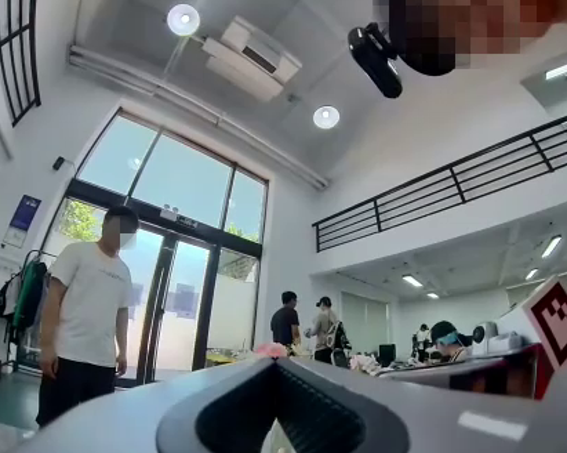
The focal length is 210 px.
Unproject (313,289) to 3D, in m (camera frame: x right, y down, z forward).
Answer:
(0.692, 1.402, 4.506)

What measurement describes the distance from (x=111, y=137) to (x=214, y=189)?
2.128 m

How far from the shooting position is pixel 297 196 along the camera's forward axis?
203.10 inches

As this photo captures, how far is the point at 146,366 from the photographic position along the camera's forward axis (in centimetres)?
215.1

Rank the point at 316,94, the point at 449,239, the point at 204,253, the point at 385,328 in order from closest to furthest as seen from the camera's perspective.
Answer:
the point at 449,239, the point at 204,253, the point at 316,94, the point at 385,328

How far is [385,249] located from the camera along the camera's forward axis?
134.67 inches

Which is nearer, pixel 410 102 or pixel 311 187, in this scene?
pixel 410 102

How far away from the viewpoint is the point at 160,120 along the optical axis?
3463mm

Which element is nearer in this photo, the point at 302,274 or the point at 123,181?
the point at 123,181

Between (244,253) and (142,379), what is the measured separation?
2711 mm

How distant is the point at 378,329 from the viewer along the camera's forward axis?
5673 mm

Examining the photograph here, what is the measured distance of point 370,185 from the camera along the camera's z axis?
4.336 m

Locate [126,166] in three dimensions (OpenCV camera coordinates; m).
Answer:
(-2.562, -1.071, 2.938)

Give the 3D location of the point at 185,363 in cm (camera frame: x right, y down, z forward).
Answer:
(-148.5, 203.5, 252.5)

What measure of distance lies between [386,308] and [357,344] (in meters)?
1.959

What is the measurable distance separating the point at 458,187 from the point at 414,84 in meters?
3.033

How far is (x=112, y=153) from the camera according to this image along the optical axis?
2828mm

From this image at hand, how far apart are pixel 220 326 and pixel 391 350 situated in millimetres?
4987

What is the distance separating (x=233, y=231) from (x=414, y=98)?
196.83 inches

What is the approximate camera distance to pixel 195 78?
3.820m

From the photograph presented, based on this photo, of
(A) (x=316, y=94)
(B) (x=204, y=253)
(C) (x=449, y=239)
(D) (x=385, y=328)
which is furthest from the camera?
(D) (x=385, y=328)

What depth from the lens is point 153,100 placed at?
329.4cm
